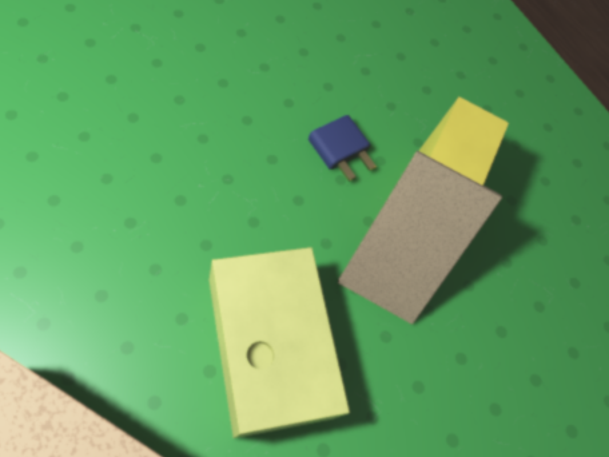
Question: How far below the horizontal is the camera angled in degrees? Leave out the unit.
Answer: 64

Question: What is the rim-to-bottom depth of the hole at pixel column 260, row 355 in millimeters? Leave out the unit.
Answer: 8

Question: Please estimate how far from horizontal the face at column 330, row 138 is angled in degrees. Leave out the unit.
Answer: 1

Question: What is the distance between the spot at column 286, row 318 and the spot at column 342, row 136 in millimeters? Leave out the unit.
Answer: 179

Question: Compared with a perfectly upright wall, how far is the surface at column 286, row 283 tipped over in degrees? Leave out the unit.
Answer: 90

